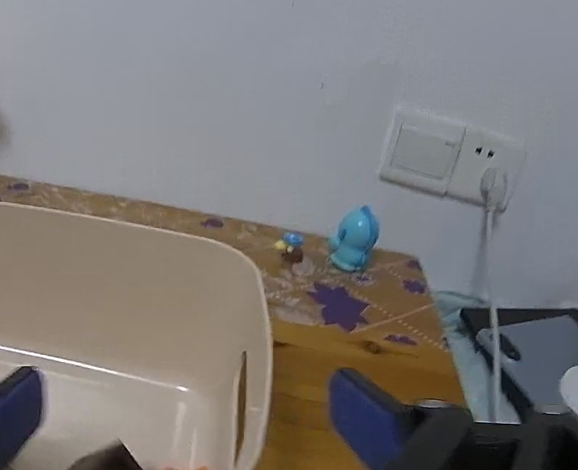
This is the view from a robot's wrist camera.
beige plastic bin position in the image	(25, 240)
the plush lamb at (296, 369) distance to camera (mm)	Not in this picture
